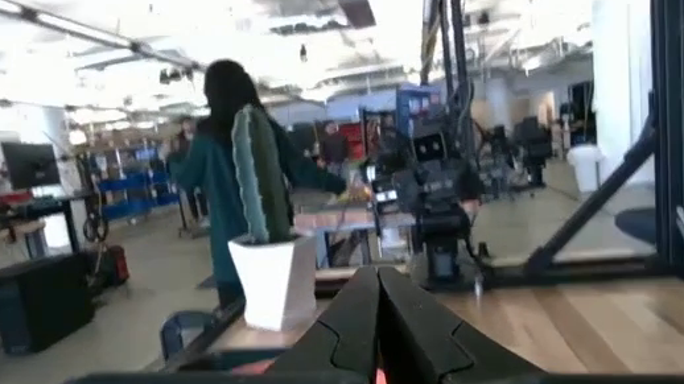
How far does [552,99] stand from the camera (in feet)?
15.290

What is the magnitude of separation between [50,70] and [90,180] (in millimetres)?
1316

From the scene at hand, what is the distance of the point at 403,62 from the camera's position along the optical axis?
501.0 cm

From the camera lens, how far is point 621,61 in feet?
12.580

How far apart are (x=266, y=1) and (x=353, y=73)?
123.1 centimetres

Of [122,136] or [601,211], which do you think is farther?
[122,136]

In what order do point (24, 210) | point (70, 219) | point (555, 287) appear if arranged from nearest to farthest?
point (555, 287) < point (24, 210) < point (70, 219)

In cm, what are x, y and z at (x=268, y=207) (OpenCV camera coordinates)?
(-11.7, 2.6, 68.2)

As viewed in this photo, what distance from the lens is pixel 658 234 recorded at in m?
0.682

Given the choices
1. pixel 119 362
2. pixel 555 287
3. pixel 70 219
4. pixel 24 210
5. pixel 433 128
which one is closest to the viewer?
pixel 433 128

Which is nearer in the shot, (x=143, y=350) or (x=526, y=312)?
(x=526, y=312)

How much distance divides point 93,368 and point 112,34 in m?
3.372

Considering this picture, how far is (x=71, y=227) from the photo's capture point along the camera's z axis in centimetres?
431.7

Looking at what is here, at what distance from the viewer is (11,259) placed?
3.649 meters

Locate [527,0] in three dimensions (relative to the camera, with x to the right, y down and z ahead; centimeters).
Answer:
(195.3, -201.2, 458.4)

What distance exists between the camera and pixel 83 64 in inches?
195.28

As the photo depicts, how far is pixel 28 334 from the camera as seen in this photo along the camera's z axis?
9.873 feet

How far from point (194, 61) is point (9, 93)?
79.07 inches

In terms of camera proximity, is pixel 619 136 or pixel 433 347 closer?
pixel 433 347

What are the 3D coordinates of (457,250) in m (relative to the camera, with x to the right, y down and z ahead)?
(0.204, 0.103, 0.751)

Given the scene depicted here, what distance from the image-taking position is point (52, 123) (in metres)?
4.917

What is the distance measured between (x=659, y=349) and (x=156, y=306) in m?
3.905

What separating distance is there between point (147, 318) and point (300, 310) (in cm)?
326.4
